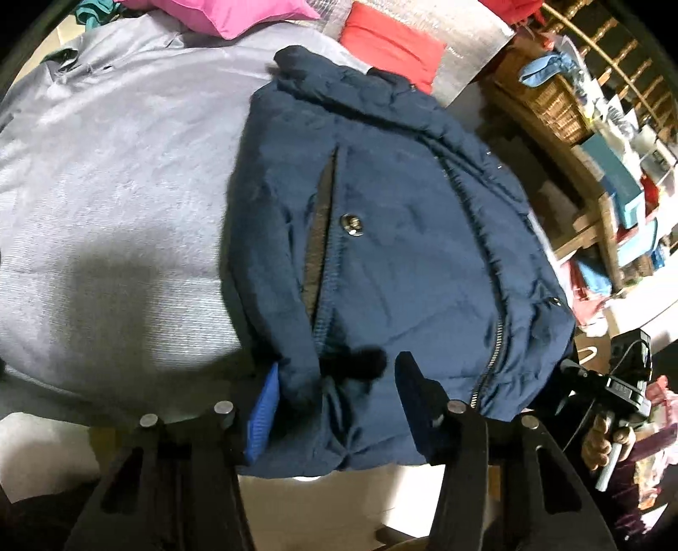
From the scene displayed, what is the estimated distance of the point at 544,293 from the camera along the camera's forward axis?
0.24 m

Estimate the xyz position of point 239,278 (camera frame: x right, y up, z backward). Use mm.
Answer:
(-50, 6, -125)

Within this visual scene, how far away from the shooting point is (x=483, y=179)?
0.31 m

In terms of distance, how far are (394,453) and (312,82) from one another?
336 mm

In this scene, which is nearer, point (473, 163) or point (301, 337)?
point (301, 337)

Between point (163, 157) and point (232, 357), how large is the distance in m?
0.14

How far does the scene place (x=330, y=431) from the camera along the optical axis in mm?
119

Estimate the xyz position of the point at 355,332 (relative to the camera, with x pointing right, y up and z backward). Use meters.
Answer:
(0.009, -0.022, -0.134)

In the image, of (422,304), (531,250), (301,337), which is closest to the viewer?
(301,337)

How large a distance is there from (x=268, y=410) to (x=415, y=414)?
54 mm

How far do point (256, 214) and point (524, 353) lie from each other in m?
0.24

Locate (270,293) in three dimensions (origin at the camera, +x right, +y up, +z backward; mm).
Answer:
(-32, -1, -120)

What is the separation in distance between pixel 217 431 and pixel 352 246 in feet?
0.39

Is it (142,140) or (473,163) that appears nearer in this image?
(142,140)

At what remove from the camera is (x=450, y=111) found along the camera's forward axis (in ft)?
3.03

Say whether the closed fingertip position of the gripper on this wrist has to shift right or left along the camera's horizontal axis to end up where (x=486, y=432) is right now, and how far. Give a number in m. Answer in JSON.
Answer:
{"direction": "right", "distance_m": 0.044}

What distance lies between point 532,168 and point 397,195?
1193 millimetres

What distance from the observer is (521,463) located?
4.8 cm

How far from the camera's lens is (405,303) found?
0.502 ft

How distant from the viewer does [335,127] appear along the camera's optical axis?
209 mm

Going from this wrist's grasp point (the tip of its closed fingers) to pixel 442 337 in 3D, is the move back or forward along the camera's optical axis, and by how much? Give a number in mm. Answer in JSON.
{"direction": "forward", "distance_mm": 29}

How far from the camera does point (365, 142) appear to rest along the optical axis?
214 mm

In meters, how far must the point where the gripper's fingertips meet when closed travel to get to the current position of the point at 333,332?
0.01

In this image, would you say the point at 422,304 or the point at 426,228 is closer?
the point at 422,304

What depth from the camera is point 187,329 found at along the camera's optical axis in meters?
0.12

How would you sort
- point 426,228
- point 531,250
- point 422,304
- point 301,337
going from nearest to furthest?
1. point 301,337
2. point 422,304
3. point 426,228
4. point 531,250

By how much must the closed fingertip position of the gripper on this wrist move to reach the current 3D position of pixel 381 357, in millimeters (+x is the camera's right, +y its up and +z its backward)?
(23, -1, -6)
